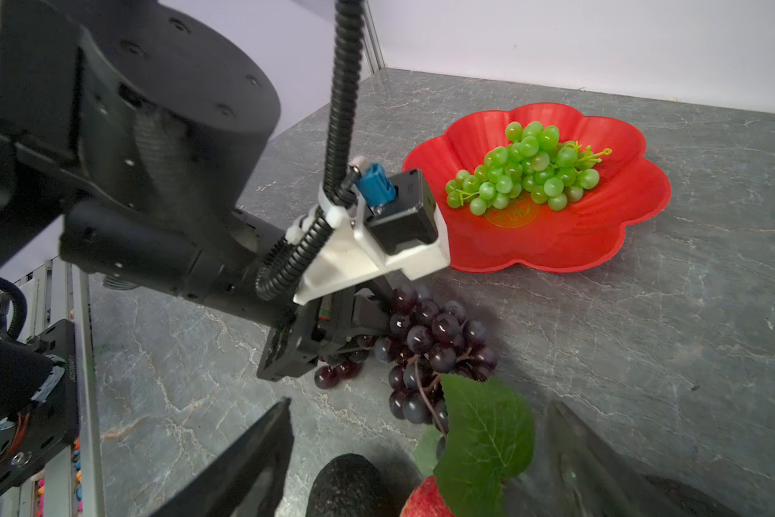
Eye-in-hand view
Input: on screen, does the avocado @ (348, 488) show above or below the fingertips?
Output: Below.
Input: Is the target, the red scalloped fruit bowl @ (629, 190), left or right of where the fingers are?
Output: right
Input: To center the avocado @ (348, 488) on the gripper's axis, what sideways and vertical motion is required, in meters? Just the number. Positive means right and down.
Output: [-0.038, 0.103]
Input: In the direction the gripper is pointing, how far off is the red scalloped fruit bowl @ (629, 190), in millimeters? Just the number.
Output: 200
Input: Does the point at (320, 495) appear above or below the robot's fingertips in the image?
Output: Below.
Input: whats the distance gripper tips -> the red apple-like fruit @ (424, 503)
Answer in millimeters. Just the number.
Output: 99
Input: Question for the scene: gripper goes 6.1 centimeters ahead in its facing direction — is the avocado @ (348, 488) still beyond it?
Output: Nope.
